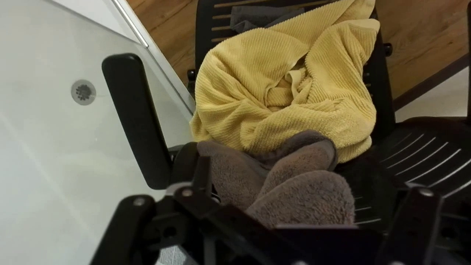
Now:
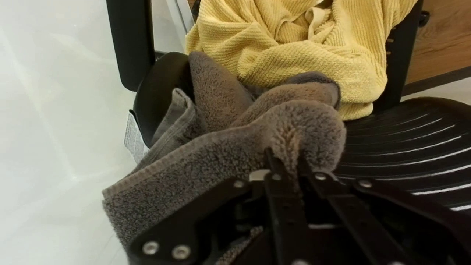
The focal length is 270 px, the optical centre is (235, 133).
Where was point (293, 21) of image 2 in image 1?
[276, 86]
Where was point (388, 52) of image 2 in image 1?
[368, 84]
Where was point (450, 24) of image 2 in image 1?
[420, 32]
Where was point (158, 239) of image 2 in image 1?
on the gripper
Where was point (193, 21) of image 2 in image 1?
[191, 97]
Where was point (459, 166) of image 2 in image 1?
[461, 184]
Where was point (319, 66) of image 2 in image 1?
[309, 125]
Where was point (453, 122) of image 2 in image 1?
[444, 140]
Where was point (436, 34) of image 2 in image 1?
[411, 44]
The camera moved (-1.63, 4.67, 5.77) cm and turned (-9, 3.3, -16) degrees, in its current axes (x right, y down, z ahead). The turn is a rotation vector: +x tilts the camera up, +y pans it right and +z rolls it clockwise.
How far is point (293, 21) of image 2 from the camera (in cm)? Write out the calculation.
In image 1: (276, 86)
Lens distortion: small
Corrected for the turn = (276, 86) rotated by (9, -3.3, 16) degrees = (279, 53)
Shift in y = 53 - 21 = 32 px
Pixels from centre = 53 - 133 = -80 px
Depth = (focal length * move down - pixels from centre * move ahead) / shift = (270 * 4.67 - (-80) * 5.77) / 32 = (1260.9 - (-461.6)) / 32 = 1722.5 / 32 = 53.8 cm
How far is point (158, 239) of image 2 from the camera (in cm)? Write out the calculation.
In image 1: it moves with the camera, so can't triangulate
Depth by eye ~ 8.7 cm
